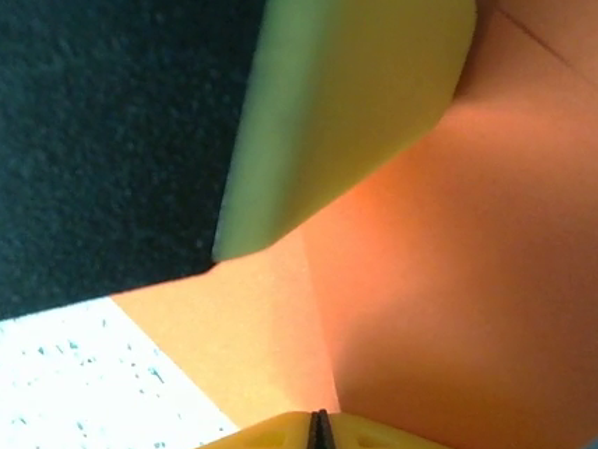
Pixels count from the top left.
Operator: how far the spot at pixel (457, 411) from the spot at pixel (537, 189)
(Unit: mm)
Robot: About 37 mm
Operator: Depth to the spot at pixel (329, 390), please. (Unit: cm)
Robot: About 9.7 cm
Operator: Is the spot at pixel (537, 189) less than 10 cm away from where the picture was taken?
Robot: Yes
